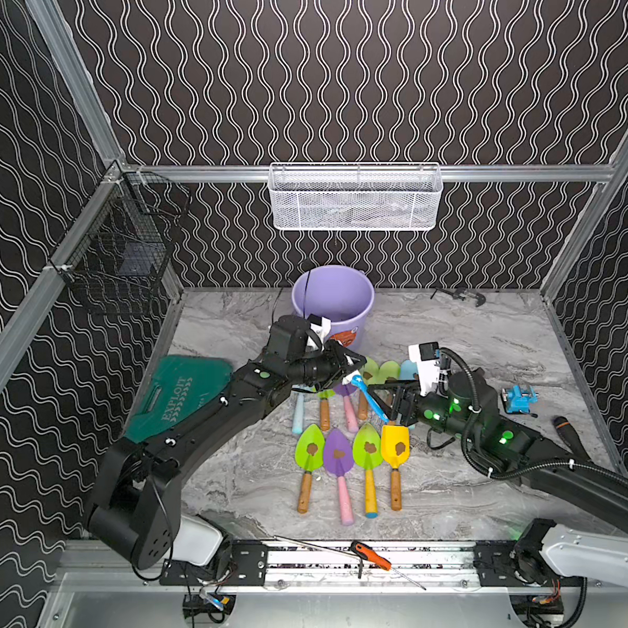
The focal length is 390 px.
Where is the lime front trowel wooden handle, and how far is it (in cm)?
(310, 448), 90.5 cm
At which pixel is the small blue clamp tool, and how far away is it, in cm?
(519, 397), 92.8 cm
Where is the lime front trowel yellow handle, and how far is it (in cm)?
(367, 446), 90.7 cm
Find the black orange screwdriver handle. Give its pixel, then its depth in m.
(564, 432), 0.909 m
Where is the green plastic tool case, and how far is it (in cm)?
(178, 378), 96.9 cm
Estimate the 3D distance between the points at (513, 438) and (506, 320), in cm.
66.2
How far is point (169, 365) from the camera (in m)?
0.989
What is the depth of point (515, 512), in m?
0.829
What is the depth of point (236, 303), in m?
1.195
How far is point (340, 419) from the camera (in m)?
0.958
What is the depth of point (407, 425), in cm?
66.3
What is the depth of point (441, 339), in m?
1.111
